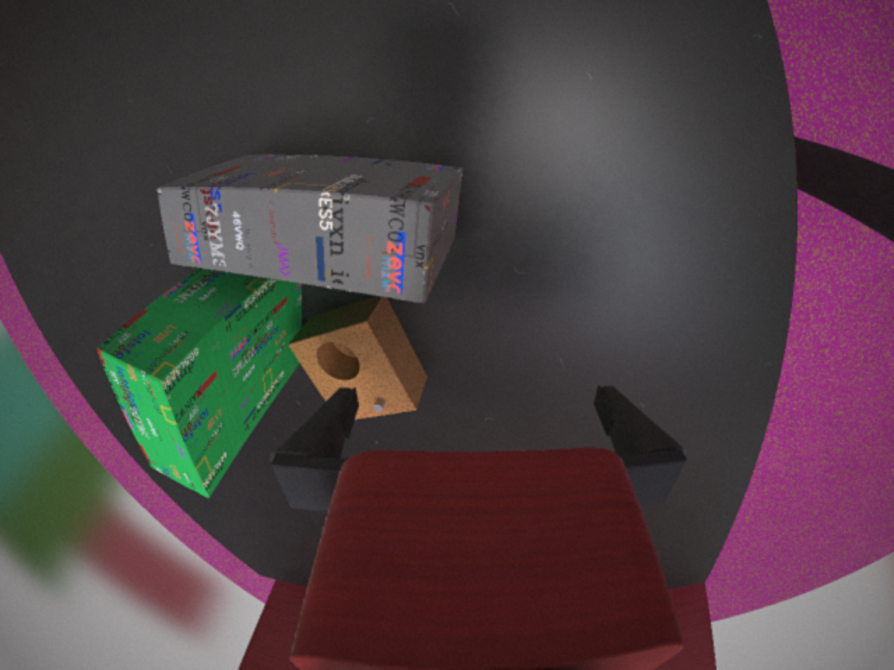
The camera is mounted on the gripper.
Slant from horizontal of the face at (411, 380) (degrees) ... 90
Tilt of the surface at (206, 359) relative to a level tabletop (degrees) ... 90
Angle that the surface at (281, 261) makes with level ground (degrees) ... 0
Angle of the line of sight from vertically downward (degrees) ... 35
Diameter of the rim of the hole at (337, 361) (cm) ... 2.6
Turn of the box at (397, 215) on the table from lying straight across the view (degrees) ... 6
